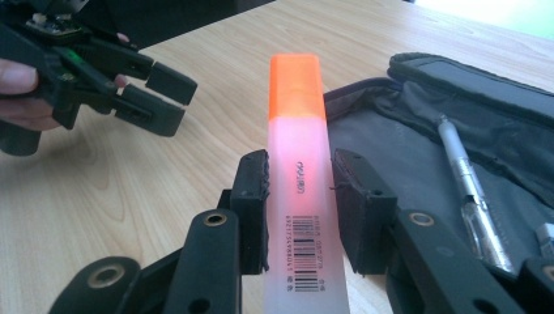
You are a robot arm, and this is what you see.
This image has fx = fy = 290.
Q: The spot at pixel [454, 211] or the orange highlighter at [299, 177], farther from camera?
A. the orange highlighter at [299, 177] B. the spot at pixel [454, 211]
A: B
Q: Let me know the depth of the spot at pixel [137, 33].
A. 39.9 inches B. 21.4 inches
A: A
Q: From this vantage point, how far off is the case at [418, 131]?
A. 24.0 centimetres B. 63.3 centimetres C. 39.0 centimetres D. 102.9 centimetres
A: A
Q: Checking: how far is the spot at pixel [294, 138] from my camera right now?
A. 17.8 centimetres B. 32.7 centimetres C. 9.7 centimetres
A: C
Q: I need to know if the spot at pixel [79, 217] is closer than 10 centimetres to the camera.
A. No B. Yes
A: A
